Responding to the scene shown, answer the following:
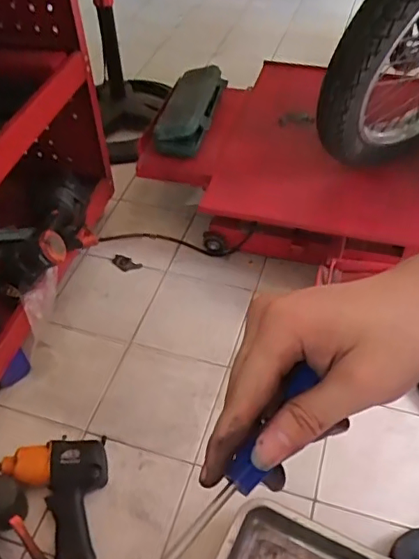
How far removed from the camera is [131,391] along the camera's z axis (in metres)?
1.019

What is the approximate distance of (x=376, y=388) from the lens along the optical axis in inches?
10.25

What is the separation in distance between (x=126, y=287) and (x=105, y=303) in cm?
5.8

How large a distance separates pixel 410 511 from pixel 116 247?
80.6 centimetres

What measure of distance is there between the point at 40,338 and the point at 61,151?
0.443 meters

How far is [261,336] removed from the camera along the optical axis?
0.884 feet

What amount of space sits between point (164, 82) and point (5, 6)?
683 millimetres

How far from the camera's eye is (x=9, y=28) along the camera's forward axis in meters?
1.088

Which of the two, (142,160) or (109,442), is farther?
(142,160)

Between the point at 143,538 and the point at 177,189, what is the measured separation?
786mm

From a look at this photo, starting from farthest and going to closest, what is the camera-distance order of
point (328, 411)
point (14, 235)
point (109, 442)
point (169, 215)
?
1. point (169, 215)
2. point (14, 235)
3. point (109, 442)
4. point (328, 411)

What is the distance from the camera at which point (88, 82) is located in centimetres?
112.1

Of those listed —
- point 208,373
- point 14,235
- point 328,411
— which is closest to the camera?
point 328,411

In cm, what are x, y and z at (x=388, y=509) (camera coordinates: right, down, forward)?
(27.9, 35.8, 85.9)

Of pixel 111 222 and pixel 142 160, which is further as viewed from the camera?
pixel 111 222

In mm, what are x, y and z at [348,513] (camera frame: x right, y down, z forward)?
(214, 361, 849)

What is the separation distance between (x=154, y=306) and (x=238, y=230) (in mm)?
249

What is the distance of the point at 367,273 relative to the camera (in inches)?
40.54

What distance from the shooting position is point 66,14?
3.399ft

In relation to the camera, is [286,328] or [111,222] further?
[111,222]

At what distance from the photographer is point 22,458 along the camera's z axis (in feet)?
2.852

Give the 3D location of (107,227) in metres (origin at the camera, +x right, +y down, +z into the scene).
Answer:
(-0.263, -0.135, 1.420)

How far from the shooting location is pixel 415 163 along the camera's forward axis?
3.722 ft
